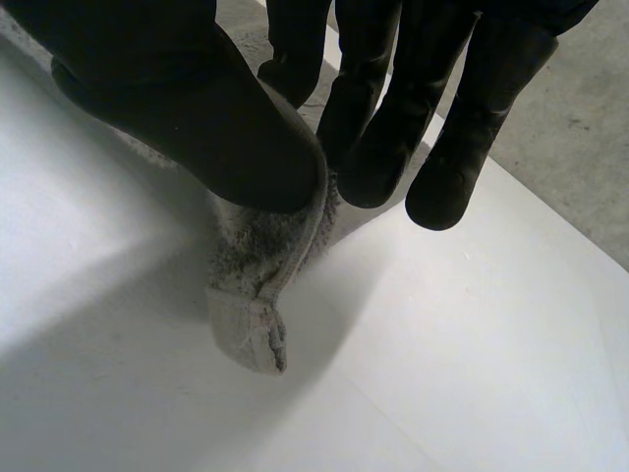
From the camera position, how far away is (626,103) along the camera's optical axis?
0.505 m

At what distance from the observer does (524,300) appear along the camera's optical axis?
35.4cm

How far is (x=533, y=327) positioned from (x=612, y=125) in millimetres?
365

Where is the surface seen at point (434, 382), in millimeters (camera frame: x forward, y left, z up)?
(243, -78, -94)

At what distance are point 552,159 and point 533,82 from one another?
0.116m

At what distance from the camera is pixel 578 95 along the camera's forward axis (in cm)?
52.5

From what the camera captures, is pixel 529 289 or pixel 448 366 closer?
pixel 448 366

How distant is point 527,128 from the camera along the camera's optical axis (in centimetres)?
56.8

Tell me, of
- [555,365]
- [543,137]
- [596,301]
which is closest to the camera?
[555,365]

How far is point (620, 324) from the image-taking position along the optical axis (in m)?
0.435

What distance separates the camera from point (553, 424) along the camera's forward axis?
27.7 cm

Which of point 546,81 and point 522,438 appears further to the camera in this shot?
point 546,81

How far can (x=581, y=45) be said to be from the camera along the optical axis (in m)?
0.504

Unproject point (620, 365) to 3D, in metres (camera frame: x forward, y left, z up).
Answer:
(0.377, -0.304, -0.130)

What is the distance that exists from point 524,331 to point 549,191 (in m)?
0.351

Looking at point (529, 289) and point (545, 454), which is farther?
point (529, 289)

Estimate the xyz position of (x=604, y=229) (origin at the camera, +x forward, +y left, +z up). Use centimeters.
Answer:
(57.0, -43.7, 0.5)

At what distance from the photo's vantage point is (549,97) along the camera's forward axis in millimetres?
541

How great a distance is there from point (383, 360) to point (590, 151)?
0.505 meters

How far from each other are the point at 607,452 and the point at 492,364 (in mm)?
117

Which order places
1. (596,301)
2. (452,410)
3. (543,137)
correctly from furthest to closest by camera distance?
1. (543,137)
2. (596,301)
3. (452,410)

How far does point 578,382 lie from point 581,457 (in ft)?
0.229

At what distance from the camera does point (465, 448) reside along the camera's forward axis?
0.223 m
